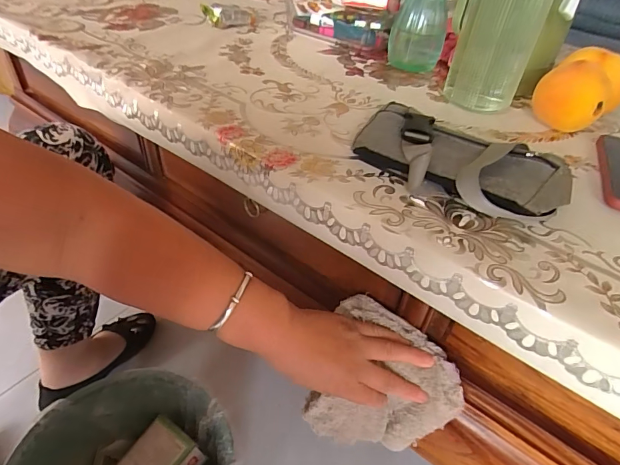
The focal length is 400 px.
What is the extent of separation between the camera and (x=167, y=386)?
1.619ft

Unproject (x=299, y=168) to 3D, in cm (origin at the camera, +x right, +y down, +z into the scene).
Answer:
(-1.1, -6.1, 38.6)

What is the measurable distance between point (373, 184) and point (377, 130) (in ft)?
0.226

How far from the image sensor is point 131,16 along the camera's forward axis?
28.08 inches

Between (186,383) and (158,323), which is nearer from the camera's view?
(186,383)

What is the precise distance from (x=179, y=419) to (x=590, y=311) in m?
0.486

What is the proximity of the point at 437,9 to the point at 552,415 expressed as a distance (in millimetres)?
561

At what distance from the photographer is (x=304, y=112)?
0.479 m

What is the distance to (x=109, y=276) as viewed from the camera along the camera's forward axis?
0.323 metres

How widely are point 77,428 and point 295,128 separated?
43.4 cm

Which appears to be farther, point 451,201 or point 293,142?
point 293,142

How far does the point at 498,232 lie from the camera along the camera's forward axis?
337 mm

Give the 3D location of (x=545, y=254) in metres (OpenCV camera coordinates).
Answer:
(0.189, 0.017, 0.322)

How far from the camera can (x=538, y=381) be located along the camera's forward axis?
1.180ft

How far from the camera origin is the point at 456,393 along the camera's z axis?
1.267 feet

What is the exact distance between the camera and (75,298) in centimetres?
58.5

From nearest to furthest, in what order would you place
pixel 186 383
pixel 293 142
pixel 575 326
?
1. pixel 575 326
2. pixel 293 142
3. pixel 186 383

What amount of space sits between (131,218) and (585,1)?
4.818 ft

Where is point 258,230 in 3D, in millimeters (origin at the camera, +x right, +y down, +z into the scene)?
(-66, -2, 515)

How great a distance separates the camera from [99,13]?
702 millimetres

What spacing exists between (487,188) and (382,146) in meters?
0.104

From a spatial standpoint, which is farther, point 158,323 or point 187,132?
point 158,323

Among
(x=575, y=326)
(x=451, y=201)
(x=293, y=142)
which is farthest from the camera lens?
(x=293, y=142)
